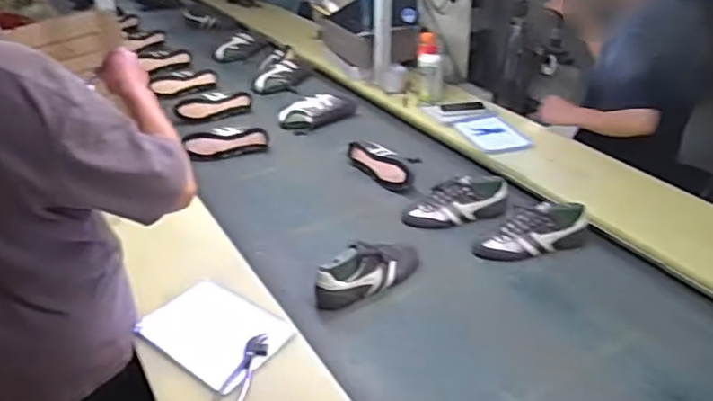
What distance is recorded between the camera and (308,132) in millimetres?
2158

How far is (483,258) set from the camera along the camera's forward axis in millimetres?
1455

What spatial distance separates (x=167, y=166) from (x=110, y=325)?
0.384 meters

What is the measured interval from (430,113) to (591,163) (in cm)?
61.5

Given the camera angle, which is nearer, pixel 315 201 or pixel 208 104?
pixel 315 201

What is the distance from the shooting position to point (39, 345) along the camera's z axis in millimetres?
1029

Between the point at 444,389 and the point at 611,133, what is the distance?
1.241 meters

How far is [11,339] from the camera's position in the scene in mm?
1021

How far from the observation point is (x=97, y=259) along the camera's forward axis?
101.6cm

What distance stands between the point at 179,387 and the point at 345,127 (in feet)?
4.198

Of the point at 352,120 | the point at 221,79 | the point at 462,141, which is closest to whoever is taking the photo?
the point at 462,141

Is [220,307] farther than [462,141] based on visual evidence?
No

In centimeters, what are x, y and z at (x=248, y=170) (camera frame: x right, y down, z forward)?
(-34.7, -9.6, 190.3)

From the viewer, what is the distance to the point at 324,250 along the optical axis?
58.62 inches

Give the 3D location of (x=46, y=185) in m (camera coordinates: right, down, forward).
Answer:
(-0.428, -0.020, 0.820)

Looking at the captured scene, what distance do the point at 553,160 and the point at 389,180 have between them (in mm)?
500

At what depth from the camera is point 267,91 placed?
2.468 meters

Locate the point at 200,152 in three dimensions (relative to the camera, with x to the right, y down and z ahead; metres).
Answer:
(-0.512, -0.158, 1.950)

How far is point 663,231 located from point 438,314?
2.183 feet

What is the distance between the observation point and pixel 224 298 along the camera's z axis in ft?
4.086

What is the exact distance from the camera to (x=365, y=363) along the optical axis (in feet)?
3.881

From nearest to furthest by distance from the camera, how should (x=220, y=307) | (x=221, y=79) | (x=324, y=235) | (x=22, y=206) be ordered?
(x=22, y=206) < (x=220, y=307) < (x=324, y=235) < (x=221, y=79)

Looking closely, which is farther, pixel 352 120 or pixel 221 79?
pixel 221 79
